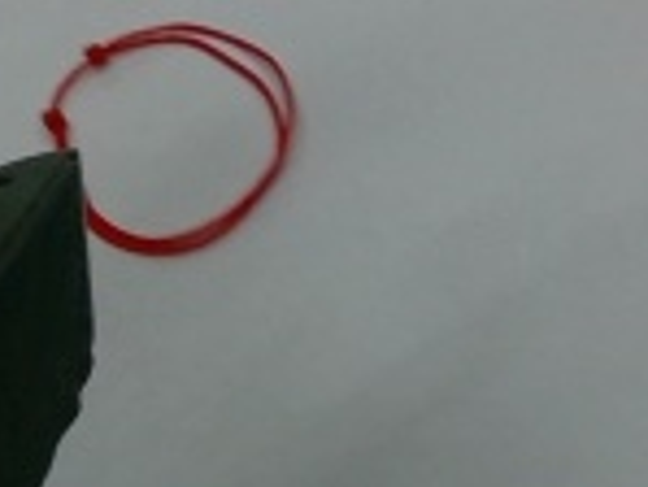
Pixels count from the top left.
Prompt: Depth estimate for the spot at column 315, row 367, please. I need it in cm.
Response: The distance between the lens and the spot at column 315, row 367 is 16.4 centimetres.

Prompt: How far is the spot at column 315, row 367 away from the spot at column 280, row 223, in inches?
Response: The spot at column 280, row 223 lies at a distance from the spot at column 315, row 367 of about 1.1 inches.

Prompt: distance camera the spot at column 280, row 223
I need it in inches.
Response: The spot at column 280, row 223 is at a depth of 7.0 inches.

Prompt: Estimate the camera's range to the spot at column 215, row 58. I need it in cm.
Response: Seen from the camera, the spot at column 215, row 58 lies at a depth of 19.9 centimetres.

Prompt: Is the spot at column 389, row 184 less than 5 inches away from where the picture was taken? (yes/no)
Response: no

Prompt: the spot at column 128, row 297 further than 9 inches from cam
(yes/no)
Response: no

